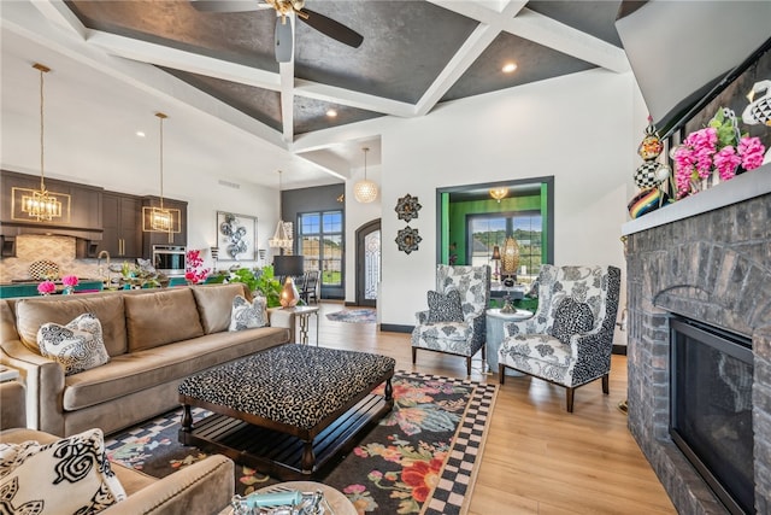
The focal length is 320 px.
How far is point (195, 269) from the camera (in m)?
3.41
